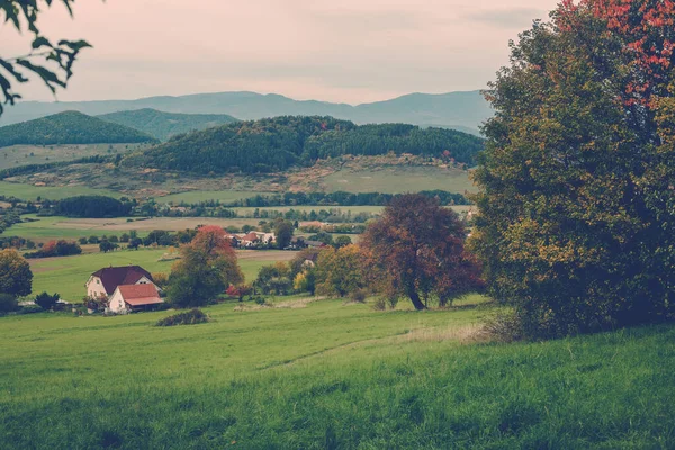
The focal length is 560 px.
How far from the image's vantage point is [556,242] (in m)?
18.8

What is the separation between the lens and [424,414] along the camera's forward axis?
35.2 ft

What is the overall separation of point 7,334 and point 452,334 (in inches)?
1672

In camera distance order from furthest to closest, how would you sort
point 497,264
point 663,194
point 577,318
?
point 497,264 → point 577,318 → point 663,194

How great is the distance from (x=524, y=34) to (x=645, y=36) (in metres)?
9.06

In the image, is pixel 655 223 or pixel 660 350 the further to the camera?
pixel 655 223

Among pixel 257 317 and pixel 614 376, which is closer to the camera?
pixel 614 376

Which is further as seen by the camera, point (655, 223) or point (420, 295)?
point (420, 295)

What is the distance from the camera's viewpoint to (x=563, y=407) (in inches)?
410

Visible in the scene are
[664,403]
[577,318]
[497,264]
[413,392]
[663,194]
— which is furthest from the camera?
[497,264]

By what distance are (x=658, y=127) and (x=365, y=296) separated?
5346 cm

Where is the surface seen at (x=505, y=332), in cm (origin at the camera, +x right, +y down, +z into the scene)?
(617, 394, 2055)

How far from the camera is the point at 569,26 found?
841 inches

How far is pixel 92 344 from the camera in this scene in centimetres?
3791

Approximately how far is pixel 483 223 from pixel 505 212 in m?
6.21

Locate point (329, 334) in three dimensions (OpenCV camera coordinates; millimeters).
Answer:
(-540, 7015, 35812)

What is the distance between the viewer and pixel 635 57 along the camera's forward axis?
63.6 feet

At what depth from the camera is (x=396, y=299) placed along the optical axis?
5303 cm

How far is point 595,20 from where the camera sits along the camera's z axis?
67.7 feet

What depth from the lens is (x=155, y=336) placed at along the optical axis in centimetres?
4166

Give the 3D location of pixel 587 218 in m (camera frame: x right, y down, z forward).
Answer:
(7.98, -0.20, 17.86)

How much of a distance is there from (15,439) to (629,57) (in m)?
21.3

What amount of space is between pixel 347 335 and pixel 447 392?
2262 centimetres
